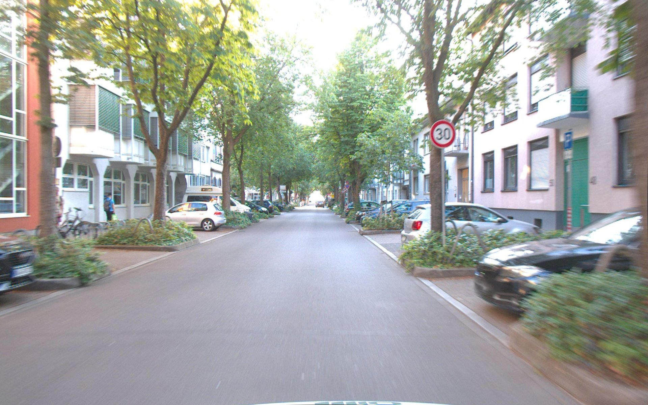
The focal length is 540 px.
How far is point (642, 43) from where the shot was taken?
15.5ft

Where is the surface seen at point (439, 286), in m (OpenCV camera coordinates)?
(2.05, 1.54, 10.10)

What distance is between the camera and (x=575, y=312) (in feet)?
16.3

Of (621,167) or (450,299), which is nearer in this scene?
(450,299)

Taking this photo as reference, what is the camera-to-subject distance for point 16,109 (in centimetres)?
2057

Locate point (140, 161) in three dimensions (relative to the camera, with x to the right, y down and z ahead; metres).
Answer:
(-10.52, -2.02, 30.41)

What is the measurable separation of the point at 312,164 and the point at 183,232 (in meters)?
60.8

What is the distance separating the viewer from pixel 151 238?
57.4 ft

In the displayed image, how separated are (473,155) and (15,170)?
2227cm

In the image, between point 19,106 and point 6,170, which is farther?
point 19,106

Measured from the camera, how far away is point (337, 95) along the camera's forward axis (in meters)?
37.1

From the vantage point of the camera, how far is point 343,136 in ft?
129

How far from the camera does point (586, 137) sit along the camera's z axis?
18.4 metres

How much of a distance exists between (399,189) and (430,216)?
4555 centimetres

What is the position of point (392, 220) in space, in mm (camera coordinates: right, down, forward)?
(2971, 964, 25510)

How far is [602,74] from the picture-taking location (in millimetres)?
16733

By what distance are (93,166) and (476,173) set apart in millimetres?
20117

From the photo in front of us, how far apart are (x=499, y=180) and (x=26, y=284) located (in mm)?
22012

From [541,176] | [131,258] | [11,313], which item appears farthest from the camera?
[541,176]

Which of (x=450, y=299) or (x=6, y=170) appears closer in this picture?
(x=450, y=299)

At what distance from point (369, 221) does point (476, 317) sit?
18.6 m

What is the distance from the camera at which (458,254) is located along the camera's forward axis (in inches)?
481

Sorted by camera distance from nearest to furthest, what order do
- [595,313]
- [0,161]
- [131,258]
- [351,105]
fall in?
1. [595,313]
2. [131,258]
3. [0,161]
4. [351,105]
